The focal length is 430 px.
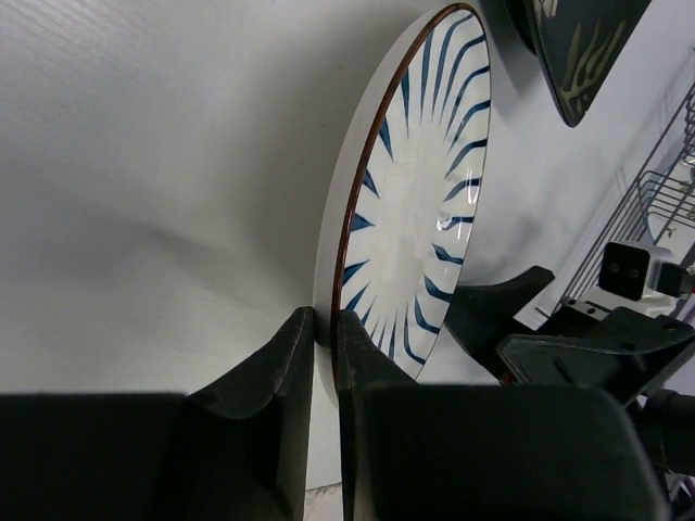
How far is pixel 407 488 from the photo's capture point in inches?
1.20

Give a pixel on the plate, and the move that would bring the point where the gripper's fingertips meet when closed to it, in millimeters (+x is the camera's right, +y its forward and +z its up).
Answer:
(417,195), offset (47, 89, 57)

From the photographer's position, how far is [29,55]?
11.8 centimetres

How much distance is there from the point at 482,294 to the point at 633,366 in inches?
4.48

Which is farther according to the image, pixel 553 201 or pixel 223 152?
pixel 553 201

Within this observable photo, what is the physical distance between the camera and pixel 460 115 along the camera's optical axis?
0.232 meters

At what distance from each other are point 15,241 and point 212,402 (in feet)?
0.366

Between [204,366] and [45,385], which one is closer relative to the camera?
[45,385]

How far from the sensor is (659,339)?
9.89 inches

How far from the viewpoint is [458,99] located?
0.730 ft

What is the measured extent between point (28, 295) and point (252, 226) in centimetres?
8.8

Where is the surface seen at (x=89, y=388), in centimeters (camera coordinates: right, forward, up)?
(-10.6, 17.6, -5.1)

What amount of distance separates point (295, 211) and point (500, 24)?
165 millimetres

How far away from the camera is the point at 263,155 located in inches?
7.12

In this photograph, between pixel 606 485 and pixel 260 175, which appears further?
pixel 260 175

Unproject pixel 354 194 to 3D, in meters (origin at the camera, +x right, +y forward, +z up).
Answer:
(0.003, 0.131, 0.022)

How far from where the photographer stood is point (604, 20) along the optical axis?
0.261 m

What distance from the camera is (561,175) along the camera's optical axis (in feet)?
1.311
